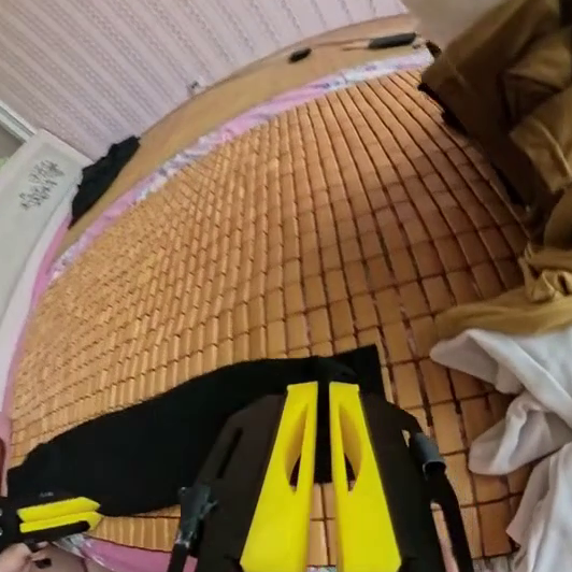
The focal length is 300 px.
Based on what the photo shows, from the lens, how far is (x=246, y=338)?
0.40 meters

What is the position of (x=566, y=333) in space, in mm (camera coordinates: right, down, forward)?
(197, 17, 158)

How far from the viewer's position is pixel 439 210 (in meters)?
0.38

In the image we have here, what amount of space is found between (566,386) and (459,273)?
0.18 meters

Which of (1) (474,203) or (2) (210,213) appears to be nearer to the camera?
(1) (474,203)

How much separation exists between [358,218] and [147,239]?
1.871 ft

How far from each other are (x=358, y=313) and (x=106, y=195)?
58.42 inches

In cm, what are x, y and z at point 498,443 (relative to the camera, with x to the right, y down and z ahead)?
(17.3, 11.6, 18.2)

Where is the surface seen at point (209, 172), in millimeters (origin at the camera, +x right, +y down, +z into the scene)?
(-201, -305, 794)

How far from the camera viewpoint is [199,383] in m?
0.40

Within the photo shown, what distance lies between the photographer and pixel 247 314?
42.7cm

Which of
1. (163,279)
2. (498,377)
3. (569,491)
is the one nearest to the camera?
(569,491)

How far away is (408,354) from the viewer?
285 millimetres

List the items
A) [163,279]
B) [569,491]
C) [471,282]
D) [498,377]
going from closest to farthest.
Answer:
[569,491] → [498,377] → [471,282] → [163,279]

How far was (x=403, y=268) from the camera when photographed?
1.135 feet

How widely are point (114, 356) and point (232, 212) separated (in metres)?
0.38

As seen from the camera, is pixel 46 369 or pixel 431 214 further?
pixel 46 369

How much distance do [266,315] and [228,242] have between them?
207 millimetres

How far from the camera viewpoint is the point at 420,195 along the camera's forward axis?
1.328 ft

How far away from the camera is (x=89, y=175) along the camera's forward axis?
5.119ft

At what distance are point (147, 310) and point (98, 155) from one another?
194.8 centimetres

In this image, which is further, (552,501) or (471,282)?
(471,282)

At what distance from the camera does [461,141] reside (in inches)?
17.24
